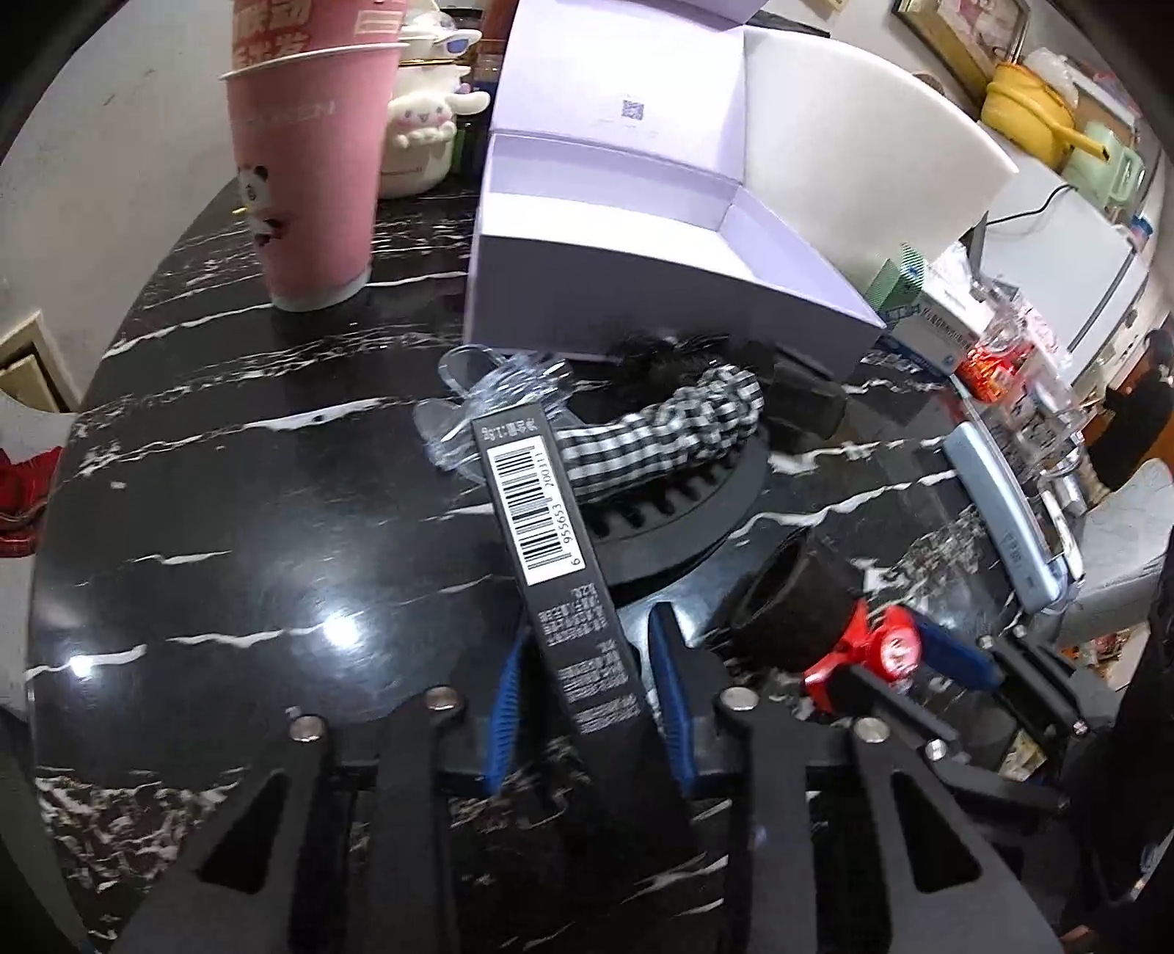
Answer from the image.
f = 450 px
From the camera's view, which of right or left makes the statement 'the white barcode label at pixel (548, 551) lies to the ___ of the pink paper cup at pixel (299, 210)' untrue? left
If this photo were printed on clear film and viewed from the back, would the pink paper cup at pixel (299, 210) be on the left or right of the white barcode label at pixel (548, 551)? right
